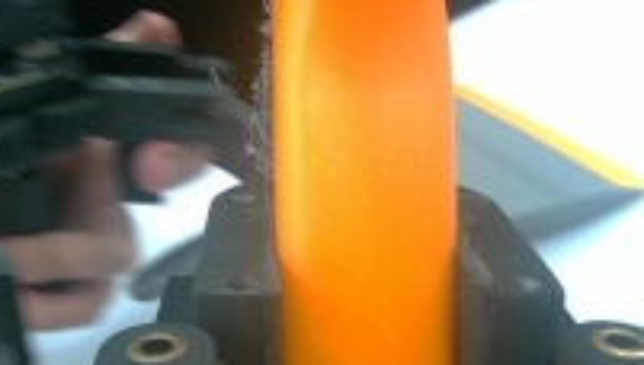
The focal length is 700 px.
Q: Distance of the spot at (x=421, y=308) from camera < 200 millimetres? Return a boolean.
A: true
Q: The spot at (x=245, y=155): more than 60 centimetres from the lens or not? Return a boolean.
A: false
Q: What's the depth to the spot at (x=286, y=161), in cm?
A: 8.3
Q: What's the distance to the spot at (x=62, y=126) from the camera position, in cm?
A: 22.4
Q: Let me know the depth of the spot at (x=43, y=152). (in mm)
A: 226
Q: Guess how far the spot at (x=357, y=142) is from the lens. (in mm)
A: 80
